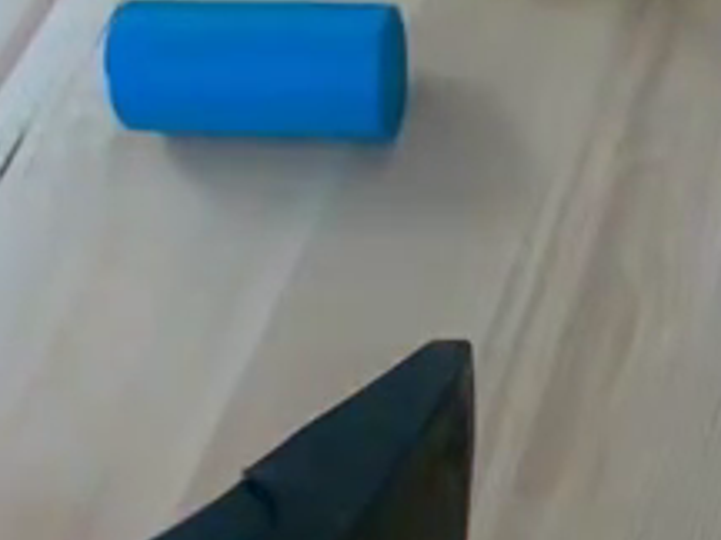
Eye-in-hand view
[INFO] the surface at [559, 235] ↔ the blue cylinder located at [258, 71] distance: 76 mm.
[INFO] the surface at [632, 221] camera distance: 242 mm.
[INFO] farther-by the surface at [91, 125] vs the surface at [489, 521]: 50 mm.
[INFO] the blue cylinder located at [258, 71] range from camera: 244 mm.
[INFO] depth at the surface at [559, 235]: 245 mm.
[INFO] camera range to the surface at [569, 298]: 240 mm.
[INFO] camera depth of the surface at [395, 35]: 245 mm.
